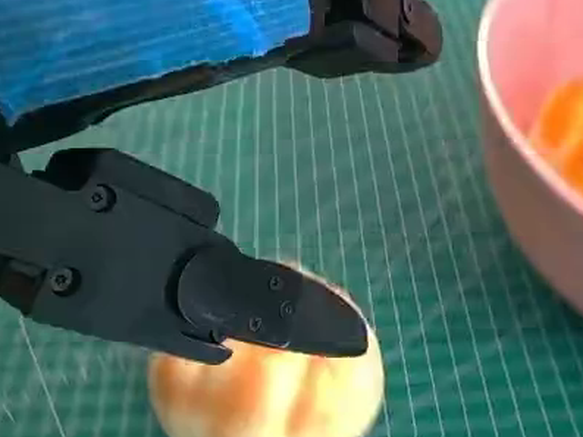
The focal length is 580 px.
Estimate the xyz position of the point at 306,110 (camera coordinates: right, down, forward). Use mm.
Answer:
(9, -61, 326)

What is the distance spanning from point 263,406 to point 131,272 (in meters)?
0.100

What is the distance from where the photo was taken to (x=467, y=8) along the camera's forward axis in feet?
1.263

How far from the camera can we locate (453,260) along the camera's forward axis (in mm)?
258

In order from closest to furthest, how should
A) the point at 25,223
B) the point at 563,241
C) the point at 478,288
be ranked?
1. the point at 25,223
2. the point at 563,241
3. the point at 478,288

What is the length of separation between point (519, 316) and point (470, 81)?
15.7 cm

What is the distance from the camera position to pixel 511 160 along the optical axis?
7.24 inches

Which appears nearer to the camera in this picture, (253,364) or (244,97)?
(253,364)

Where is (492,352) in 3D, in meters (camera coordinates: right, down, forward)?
(0.081, 0.054, 0.229)

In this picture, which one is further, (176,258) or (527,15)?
(527,15)

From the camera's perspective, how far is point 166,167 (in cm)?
30.2

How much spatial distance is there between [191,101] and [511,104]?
0.185m

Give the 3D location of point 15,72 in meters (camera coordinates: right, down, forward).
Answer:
(-0.026, -0.014, 0.055)

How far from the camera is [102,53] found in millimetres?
59

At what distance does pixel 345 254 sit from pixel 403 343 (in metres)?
0.050

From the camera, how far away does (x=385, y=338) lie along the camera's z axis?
236 millimetres

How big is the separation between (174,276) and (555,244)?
13.7 centimetres

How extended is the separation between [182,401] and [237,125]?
6.93 inches

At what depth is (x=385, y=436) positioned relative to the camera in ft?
0.693

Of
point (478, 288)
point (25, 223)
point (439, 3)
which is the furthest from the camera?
point (439, 3)

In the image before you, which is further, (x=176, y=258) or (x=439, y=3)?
(x=439, y=3)

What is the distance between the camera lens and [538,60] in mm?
231

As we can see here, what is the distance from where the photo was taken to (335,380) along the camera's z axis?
182mm
